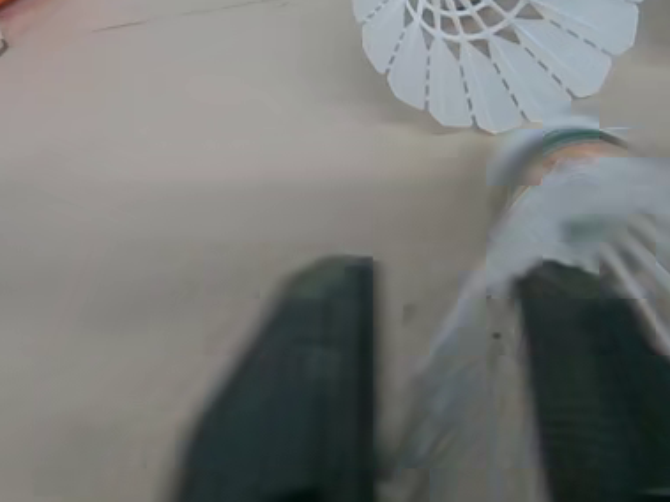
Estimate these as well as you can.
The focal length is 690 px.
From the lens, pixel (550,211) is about 4.7 inches away.
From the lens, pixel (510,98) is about 6.7 inches away.
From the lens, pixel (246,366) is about 2.9 inches away.
